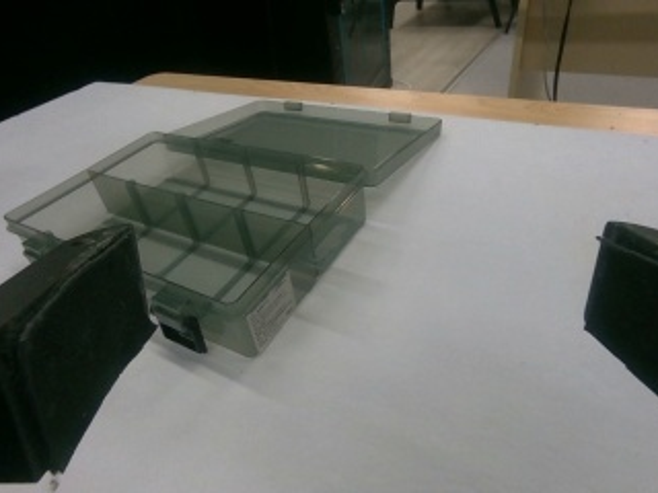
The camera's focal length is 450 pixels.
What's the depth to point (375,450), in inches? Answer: ~7.1 inches
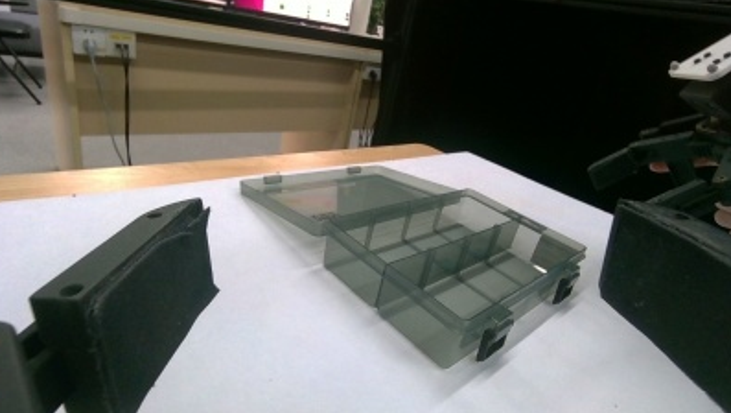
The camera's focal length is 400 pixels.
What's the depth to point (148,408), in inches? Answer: ~7.5 inches
